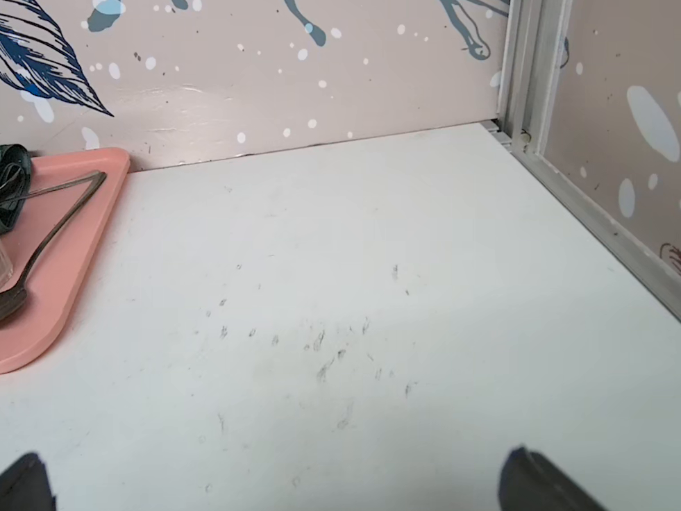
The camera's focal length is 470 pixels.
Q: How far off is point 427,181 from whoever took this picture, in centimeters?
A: Approx. 41 cm.
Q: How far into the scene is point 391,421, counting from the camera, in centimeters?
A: Approx. 24 cm.
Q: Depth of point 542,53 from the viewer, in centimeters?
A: Approx. 47 cm.
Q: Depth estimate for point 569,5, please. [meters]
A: Approx. 0.44 m.
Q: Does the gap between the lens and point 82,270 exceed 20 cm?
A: Yes.
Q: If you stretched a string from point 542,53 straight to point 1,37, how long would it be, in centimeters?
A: Approx. 54 cm.
